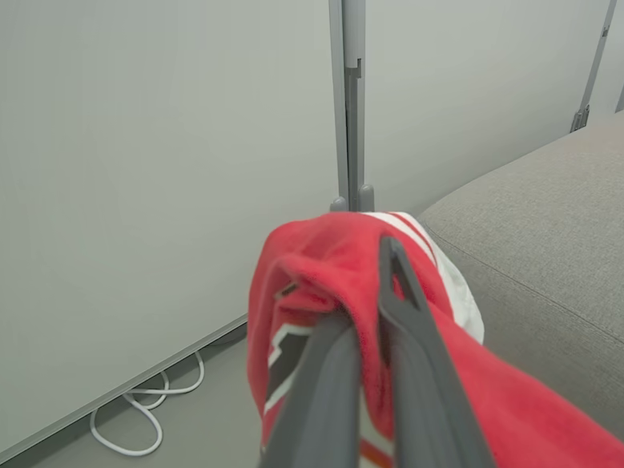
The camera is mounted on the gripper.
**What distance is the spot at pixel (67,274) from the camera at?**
approximately 58 cm

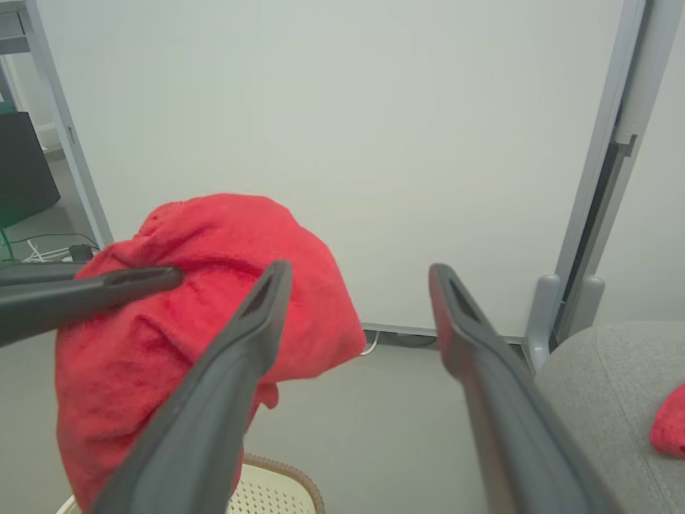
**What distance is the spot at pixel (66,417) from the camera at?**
approximately 13 cm

